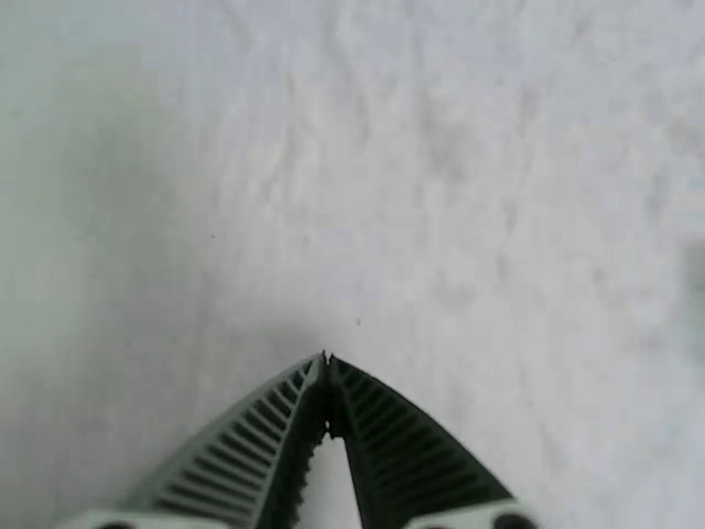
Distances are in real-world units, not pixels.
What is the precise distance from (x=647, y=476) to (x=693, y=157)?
115 millimetres

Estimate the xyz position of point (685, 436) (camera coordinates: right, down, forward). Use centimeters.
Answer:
(11.0, 5.7, 16.0)

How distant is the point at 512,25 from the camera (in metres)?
0.192

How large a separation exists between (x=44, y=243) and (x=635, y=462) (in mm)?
204

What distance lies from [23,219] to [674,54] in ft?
0.799

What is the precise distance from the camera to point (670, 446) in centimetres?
15.9

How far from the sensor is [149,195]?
168 millimetres

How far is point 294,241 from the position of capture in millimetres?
169

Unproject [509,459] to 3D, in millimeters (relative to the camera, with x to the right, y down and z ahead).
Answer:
(54, 64, 161)

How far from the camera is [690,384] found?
0.543 ft

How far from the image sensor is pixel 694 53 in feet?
0.626

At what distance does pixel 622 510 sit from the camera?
6.19 inches

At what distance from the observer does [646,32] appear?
0.190 metres

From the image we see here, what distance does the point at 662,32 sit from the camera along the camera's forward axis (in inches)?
7.49

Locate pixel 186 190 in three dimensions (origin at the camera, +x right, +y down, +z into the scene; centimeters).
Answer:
(-5.3, -2.3, 17.2)
